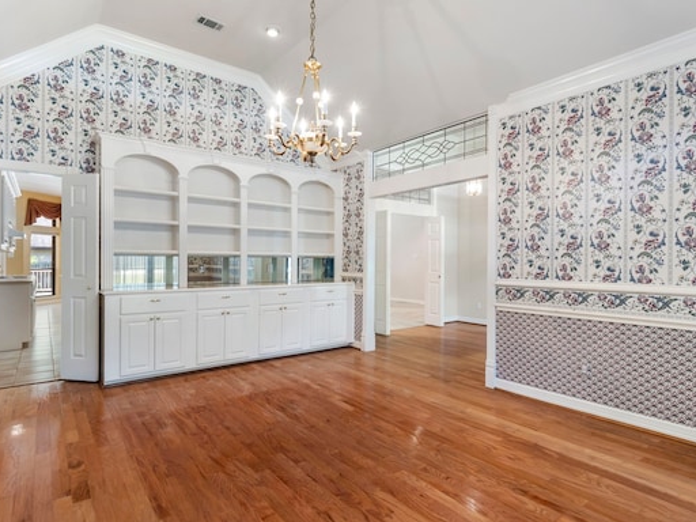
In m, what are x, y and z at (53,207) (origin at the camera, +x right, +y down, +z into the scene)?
(-7.62, -1.38, 10.41)

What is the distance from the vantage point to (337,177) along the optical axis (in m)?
5.96

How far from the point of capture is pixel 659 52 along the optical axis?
9.70ft

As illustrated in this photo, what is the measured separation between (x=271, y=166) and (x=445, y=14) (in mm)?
2756

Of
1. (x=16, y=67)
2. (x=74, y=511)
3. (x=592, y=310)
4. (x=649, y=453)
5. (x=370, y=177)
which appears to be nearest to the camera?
(x=74, y=511)

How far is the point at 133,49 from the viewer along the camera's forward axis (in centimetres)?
472

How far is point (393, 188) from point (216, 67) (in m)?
2.78

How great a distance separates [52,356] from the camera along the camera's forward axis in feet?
16.8

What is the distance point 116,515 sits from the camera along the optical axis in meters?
1.96

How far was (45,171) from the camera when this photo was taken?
4257mm

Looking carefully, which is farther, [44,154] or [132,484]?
[44,154]

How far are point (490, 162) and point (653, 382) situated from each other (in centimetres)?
238

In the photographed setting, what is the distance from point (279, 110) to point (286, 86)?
2814mm

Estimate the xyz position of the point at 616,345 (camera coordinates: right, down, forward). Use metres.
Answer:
(2.17, 0.69, 3.17)

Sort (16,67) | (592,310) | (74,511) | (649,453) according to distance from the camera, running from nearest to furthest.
(74,511) → (649,453) → (592,310) → (16,67)

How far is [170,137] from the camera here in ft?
16.2

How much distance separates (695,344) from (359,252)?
3787 mm

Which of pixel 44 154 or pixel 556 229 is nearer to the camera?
pixel 556 229

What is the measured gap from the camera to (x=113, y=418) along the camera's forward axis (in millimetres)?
3190

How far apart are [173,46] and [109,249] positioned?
2.56m

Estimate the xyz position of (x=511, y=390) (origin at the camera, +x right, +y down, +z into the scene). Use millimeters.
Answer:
(1608, 1275, 3851)

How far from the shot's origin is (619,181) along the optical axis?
3185mm

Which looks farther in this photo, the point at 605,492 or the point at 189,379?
the point at 189,379
